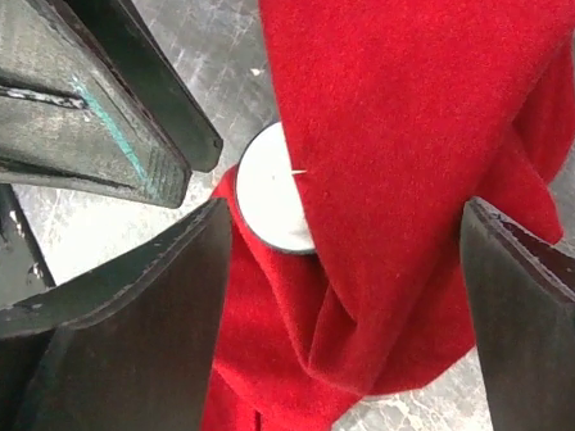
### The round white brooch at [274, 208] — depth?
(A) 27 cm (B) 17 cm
B

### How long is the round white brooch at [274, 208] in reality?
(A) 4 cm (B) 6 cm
A

